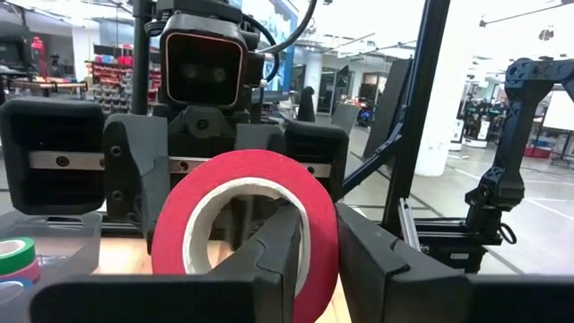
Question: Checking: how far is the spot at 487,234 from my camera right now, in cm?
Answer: The depth is 68.5 cm.

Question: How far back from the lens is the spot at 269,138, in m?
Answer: Roughly 0.172 m.

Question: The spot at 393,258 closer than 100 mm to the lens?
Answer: yes

